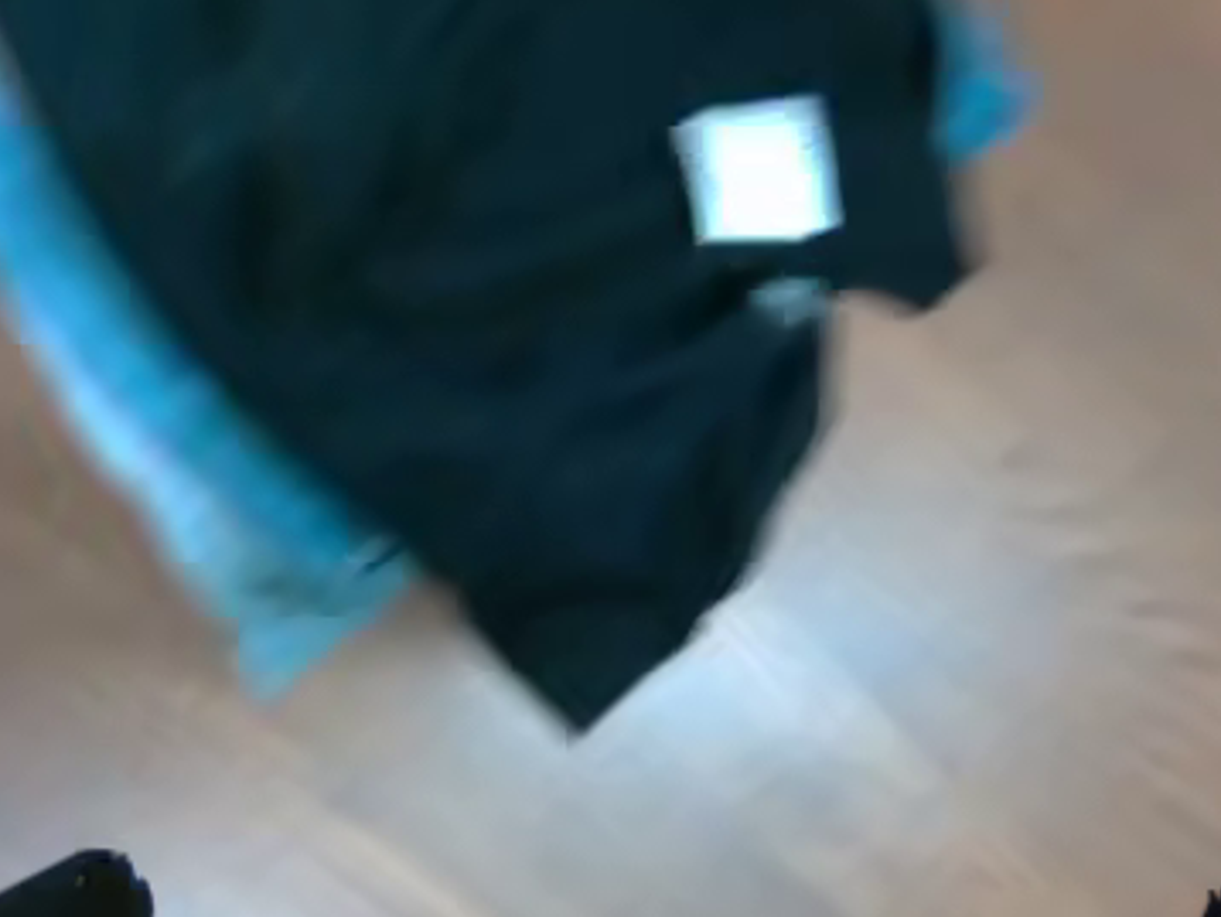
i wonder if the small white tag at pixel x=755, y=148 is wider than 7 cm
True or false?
false
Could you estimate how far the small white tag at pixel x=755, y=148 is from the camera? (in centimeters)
roughly 23.6 cm
